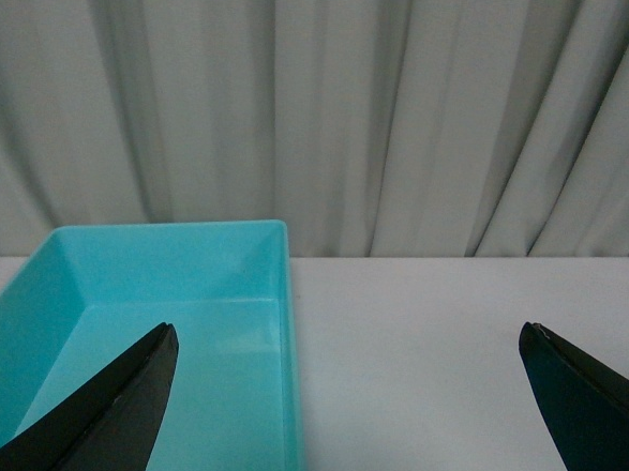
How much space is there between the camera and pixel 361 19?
404mm

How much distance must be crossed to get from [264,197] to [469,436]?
0.33 meters

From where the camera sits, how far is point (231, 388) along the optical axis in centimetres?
39.0

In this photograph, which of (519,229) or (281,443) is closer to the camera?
(281,443)

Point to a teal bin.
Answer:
(168,229)

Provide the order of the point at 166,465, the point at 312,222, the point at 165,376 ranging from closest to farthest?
the point at 165,376, the point at 166,465, the point at 312,222

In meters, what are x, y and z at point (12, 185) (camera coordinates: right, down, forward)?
(-0.352, -0.058, 0.485)

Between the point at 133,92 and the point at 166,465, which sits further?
the point at 133,92

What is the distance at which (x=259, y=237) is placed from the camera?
1.503 ft

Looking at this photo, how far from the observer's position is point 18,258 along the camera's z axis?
55.5 cm

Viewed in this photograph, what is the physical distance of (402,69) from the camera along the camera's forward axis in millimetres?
436

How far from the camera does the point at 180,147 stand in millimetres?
467

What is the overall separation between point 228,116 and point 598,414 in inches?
16.96

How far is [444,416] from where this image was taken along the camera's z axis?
0.38 metres

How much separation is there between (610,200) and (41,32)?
66.1 cm

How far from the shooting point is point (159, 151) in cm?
47.8

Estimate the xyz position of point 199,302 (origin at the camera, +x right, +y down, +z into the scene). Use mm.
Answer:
(-132, 77, 490)

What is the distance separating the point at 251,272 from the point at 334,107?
0.660 feet
